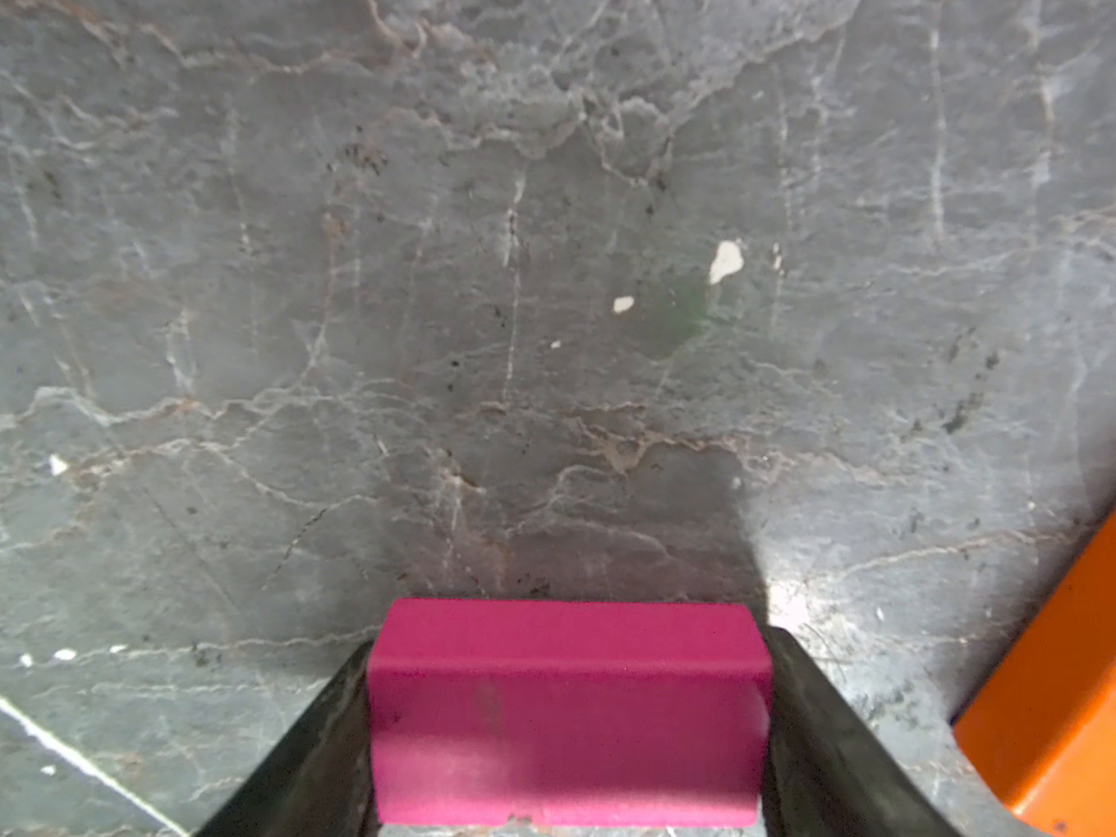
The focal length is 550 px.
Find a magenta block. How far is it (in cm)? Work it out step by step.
Position in the image: (549, 711)
Edge pixels: (371, 711), (769, 716)
Apparent span = √((769 − 371)² + (716 − 711)²) = 398 px
True span ≈ 5.6 cm
Depth = focal length × true span / apparent span = 550 × 5.6 / 398 = 7.7 cm
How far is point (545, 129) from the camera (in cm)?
7.6
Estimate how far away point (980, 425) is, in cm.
8.5
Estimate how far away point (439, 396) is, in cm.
8.4
